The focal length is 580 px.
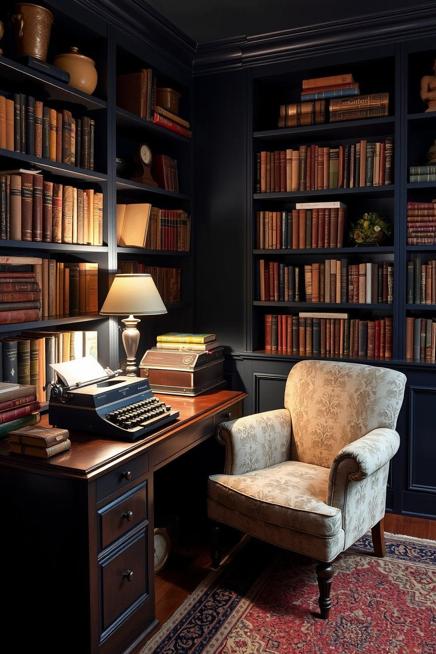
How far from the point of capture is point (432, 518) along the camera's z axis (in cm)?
327

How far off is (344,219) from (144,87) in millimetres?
1386

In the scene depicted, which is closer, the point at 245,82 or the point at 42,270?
the point at 42,270

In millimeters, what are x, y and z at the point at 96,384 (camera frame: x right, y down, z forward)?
(-500, 236, 2365)

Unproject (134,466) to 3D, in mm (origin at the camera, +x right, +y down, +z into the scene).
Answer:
(-307, 513, 2107)

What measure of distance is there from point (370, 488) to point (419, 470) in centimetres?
87

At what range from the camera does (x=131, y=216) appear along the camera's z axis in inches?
130

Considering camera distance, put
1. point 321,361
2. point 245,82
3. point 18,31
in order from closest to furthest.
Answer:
point 18,31
point 321,361
point 245,82

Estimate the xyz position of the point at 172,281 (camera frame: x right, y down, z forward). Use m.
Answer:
(-0.29, -0.29, 3.68)

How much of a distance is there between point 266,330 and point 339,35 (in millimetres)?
1769

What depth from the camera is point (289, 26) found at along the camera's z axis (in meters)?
3.29

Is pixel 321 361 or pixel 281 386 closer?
pixel 321 361

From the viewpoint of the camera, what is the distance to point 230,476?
265 cm

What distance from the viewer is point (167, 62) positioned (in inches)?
134

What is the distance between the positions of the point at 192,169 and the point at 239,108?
1.56ft

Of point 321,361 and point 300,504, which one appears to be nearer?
point 300,504

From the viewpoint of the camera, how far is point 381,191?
3.31 metres

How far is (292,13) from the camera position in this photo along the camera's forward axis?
123 inches

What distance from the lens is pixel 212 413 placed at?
2732 millimetres

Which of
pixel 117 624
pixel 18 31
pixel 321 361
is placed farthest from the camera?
pixel 321 361

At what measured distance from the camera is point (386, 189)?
3.25 m

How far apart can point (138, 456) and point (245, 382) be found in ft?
5.27

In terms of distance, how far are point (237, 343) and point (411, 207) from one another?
4.32 feet
